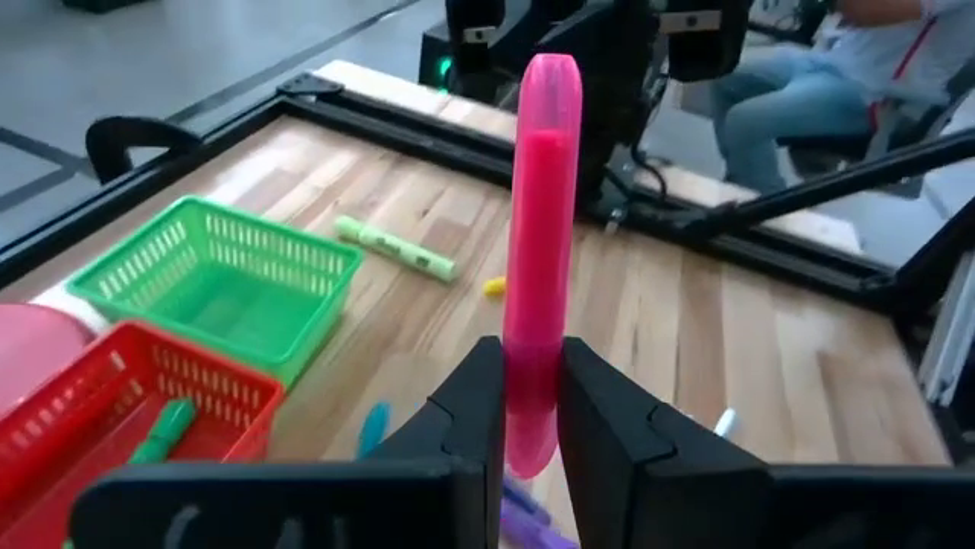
Prompt: Not the length, the width: how wide is the pink marker located at (544,229)?
Response: 0.01 meters.

Prompt: How far is the green marker located at (160,432) from me, looking through this camera?
Options: 0.17 meters | 0.29 meters
Response: 0.29 meters

Prompt: From the image, estimate how long the pink marker located at (544,229) really is.
Options: 0.09 meters | 0.18 meters
Response: 0.09 meters

